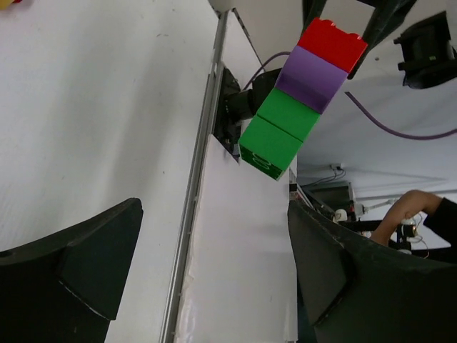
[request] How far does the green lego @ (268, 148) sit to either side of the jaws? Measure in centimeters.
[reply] Estimate: 3.1 centimeters right.
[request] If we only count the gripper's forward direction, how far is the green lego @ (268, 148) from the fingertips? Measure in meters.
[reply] About 0.030 meters, forward only.
